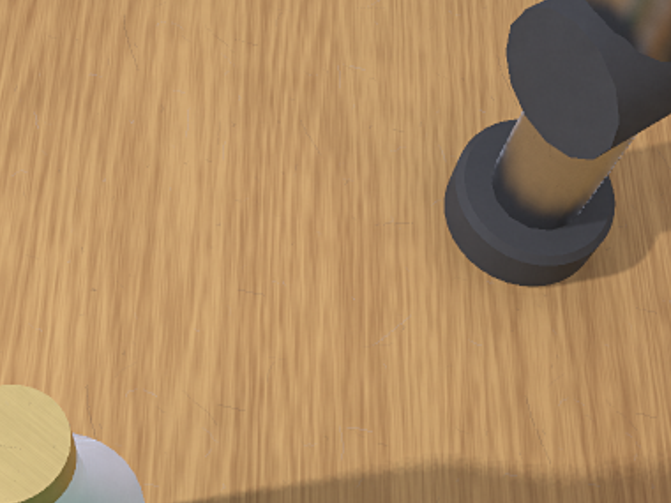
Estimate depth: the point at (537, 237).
About 535 mm
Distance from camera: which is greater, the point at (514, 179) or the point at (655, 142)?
The point at (655, 142)
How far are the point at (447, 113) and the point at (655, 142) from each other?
About 131 mm
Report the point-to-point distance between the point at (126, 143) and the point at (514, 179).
About 206 mm
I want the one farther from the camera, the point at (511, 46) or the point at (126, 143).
The point at (126, 143)
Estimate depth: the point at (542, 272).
About 541 mm
